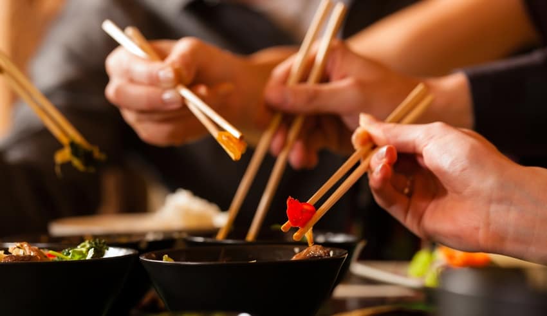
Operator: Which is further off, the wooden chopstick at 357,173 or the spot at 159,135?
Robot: spot at 159,135
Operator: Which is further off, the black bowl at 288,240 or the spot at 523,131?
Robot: spot at 523,131
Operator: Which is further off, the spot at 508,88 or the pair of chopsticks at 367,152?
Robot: spot at 508,88
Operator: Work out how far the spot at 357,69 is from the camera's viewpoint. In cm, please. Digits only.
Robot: 118.4
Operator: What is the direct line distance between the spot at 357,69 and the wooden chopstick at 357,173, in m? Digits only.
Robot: 0.291
